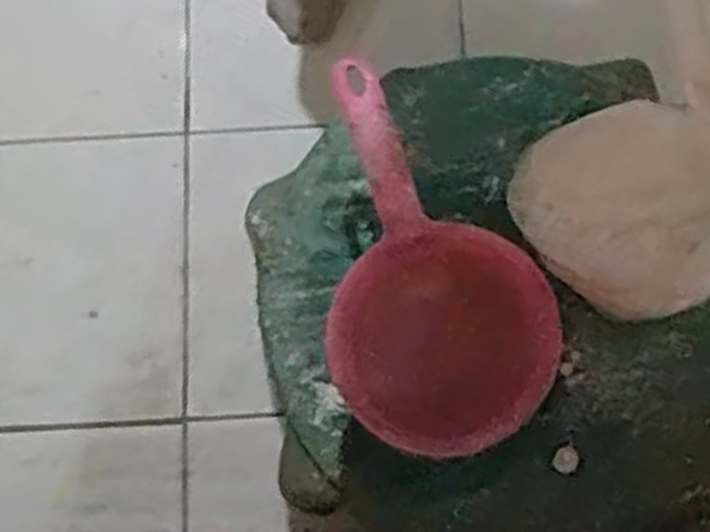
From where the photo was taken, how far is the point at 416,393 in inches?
22.50

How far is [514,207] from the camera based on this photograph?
0.66 metres

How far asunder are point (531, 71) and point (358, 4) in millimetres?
360

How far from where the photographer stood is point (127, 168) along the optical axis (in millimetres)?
1000

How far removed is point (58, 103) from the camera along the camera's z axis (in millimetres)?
1033

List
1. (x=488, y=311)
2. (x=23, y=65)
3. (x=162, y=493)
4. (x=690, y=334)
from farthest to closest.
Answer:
(x=23, y=65)
(x=162, y=493)
(x=690, y=334)
(x=488, y=311)

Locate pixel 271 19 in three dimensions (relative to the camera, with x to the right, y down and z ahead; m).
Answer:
(-0.090, -0.274, 1.015)

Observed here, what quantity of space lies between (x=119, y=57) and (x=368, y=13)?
0.919ft

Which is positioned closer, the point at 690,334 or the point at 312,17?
the point at 690,334

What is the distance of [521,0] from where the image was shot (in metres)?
1.01

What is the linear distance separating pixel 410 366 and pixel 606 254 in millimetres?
172

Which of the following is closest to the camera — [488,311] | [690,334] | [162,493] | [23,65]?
[488,311]

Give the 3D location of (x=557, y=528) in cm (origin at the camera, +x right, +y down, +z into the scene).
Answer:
(14.7, 18.8, 66.1)

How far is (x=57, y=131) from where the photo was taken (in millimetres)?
1025

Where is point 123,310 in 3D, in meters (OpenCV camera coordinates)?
(-0.235, 0.044, 0.978)

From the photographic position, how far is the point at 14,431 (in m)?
0.97

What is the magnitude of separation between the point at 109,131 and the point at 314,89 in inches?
8.91

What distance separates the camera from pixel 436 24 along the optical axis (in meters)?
1.00

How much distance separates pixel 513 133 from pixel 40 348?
552 mm

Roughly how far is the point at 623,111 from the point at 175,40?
1.819 ft

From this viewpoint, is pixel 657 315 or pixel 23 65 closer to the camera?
pixel 657 315

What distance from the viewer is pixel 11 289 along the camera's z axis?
0.98 metres
